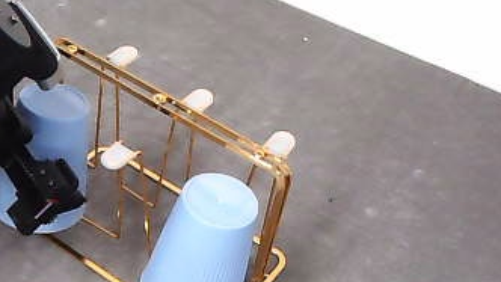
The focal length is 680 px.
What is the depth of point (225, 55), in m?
0.816
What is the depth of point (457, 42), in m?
0.804
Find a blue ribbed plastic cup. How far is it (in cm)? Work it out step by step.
Location: (192, 281)
Edge pixels: (162, 234), (244, 271)
Size in the image = sqrt((244 - 162)**2 + (271 - 234)**2) = 90 px
Physical size ~ 6.5 cm
Depth = focal length * physical size / size in the image = 680 * 6.5 / 90 = 49.1 cm
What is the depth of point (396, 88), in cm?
79.7
